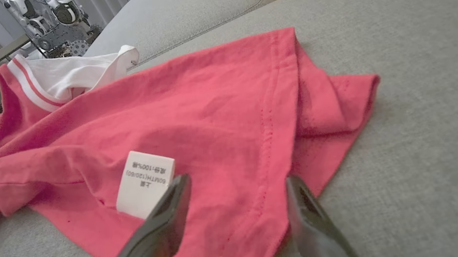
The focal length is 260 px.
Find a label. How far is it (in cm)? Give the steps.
Pixel: (145, 182)
Opposite edges: (136, 217), (153, 154)
Size in the image = sqrt((153 - 136)^2 + (217 - 154)^2) = 65 px
Real size ≈ 3.1 cm
Depth = focal length * real size / size in the image = 260 * 3.1 / 65 = 12.4 cm
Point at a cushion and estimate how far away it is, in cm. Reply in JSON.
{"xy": [446, 109], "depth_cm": 10.9}
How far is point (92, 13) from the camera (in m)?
3.080
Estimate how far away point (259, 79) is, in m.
0.152
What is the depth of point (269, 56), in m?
0.168
